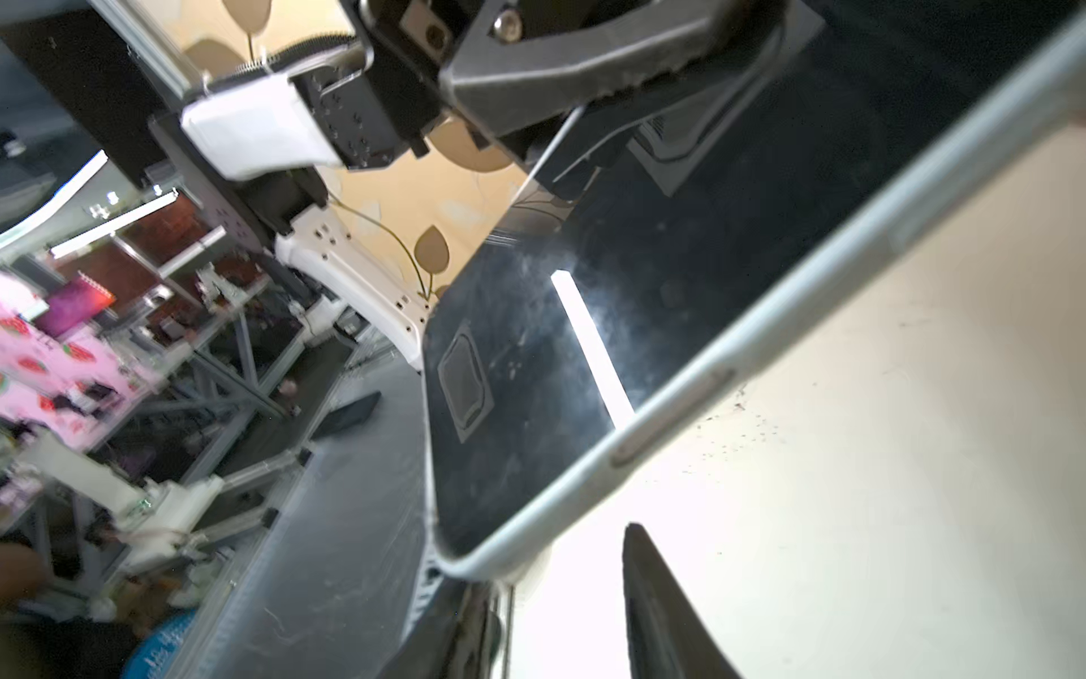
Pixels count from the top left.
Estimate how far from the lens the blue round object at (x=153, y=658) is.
around 0.654 meters
